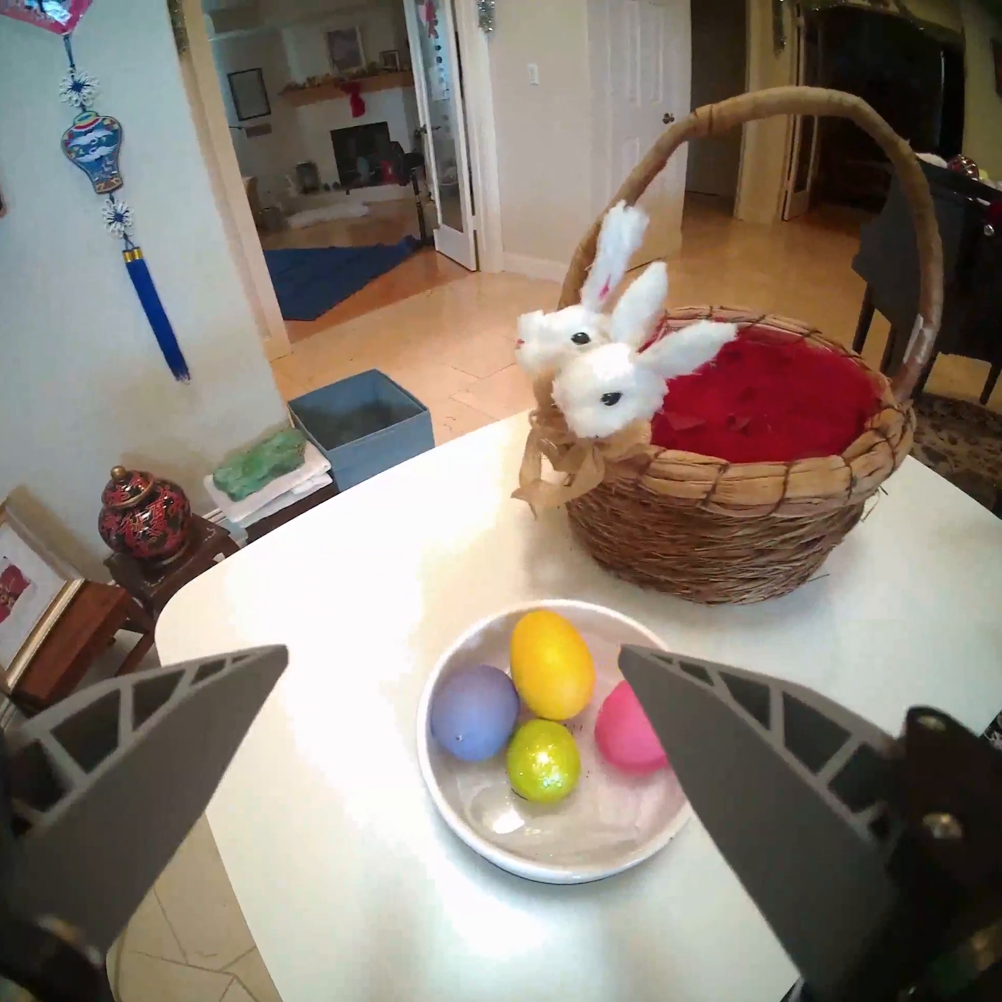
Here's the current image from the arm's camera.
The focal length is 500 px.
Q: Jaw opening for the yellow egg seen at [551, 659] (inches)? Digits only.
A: 1.6
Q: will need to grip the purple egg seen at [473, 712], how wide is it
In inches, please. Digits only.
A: 1.6
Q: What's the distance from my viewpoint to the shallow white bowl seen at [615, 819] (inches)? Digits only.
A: 8.7
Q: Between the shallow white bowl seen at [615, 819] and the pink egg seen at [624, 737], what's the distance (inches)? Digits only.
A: 1.6
